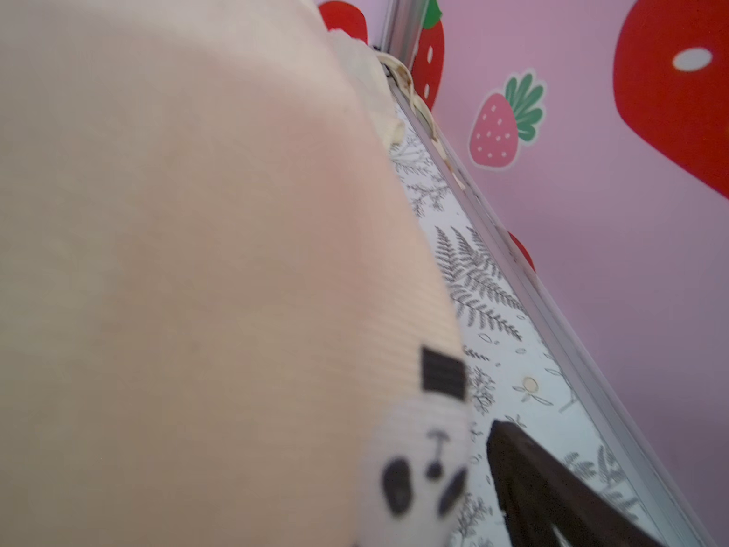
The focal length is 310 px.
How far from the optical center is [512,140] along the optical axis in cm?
30.3

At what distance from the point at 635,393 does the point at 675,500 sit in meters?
0.056

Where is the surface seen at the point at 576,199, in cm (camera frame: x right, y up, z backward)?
(16.2, 5.4, -25.8)

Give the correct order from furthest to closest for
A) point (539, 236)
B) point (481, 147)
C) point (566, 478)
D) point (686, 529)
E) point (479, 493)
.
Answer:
1. point (481, 147)
2. point (539, 236)
3. point (686, 529)
4. point (479, 493)
5. point (566, 478)

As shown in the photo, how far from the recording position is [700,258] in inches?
7.81

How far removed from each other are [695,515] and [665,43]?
0.256 m

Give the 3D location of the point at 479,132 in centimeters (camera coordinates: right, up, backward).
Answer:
(11.8, 13.7, -33.8)

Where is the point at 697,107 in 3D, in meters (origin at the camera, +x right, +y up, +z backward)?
(0.182, 0.086, -0.190)

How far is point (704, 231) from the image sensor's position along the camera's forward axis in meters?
0.195

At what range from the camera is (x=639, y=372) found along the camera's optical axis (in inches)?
9.16

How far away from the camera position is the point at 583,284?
0.260 m

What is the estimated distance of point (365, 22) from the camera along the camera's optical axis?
0.379 metres

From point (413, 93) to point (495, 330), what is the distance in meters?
0.283

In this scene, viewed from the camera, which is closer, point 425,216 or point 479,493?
point 479,493

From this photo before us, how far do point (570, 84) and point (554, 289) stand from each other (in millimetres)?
147

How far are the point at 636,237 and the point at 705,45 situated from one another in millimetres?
100

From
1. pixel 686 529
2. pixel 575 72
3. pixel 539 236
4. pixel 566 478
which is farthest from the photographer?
pixel 539 236

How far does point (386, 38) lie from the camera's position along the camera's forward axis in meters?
0.398

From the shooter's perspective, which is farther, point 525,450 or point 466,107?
point 466,107

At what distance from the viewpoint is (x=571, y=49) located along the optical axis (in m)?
0.245

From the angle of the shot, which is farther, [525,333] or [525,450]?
[525,333]

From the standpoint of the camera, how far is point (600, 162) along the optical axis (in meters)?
0.239

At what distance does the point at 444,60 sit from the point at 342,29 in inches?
5.04
